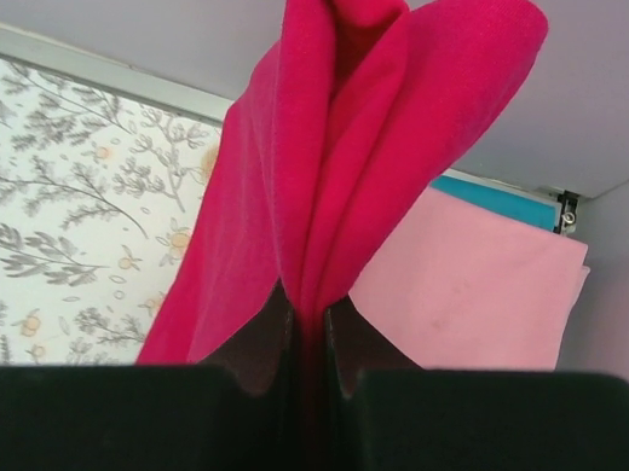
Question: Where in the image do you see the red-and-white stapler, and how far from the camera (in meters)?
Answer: no red-and-white stapler in this image

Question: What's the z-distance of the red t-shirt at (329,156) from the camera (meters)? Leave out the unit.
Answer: 0.110

